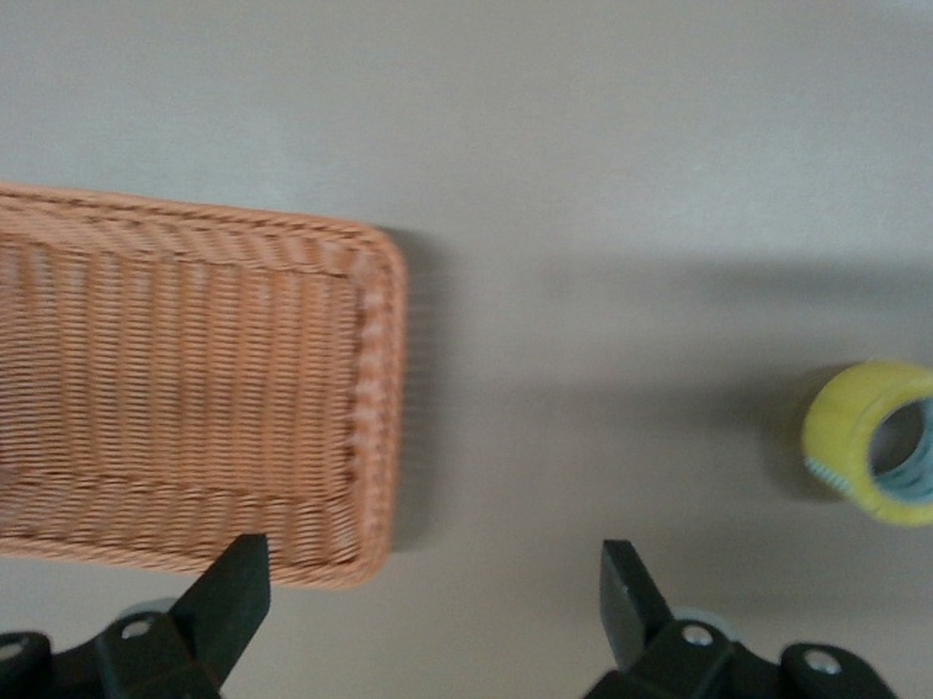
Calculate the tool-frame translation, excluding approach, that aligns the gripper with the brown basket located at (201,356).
7.3 inches left, then 1.6 inches up.
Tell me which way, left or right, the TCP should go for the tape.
Right.
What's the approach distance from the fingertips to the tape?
8.4 inches.
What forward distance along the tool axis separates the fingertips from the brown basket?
9.9 inches.
